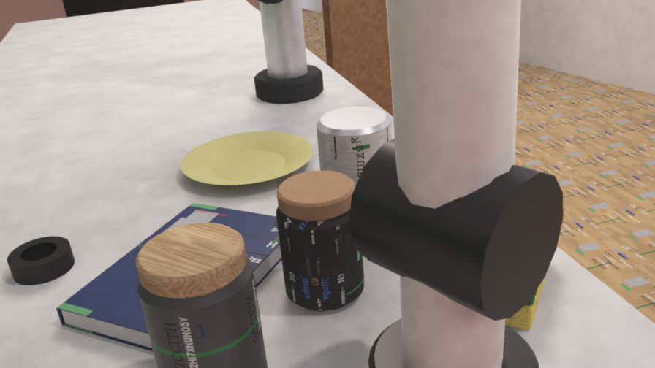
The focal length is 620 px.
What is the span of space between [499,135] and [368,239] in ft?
0.311

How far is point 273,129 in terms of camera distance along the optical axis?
879mm

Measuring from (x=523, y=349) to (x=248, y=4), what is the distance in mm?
1589

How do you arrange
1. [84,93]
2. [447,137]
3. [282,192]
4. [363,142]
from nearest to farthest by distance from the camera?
[447,137] → [282,192] → [363,142] → [84,93]

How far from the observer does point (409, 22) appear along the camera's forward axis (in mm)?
277

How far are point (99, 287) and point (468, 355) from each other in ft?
1.053

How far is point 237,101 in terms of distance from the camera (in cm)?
100.3

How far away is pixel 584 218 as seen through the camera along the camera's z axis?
1.837 m

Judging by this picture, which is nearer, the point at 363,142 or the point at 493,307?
the point at 493,307

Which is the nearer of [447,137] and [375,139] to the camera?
[447,137]

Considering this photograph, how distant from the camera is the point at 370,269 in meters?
0.549

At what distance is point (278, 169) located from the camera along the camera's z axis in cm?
74.6

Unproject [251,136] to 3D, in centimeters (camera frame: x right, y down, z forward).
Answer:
(-10.0, -6.2, 82.1)

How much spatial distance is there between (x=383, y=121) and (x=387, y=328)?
188mm

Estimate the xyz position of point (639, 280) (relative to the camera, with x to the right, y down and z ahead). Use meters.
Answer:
(0.777, 0.242, 1.551)

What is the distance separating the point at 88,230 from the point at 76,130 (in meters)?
0.338

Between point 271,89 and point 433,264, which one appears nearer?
point 433,264

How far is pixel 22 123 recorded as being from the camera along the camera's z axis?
98.8 centimetres

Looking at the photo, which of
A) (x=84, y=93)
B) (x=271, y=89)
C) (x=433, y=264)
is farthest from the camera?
(x=84, y=93)

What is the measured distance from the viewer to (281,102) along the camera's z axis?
97.2cm

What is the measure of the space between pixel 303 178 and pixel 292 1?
516mm

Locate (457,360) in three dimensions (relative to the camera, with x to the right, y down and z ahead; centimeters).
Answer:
(7.4, 10.1, 35.6)

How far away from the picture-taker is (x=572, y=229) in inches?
70.39
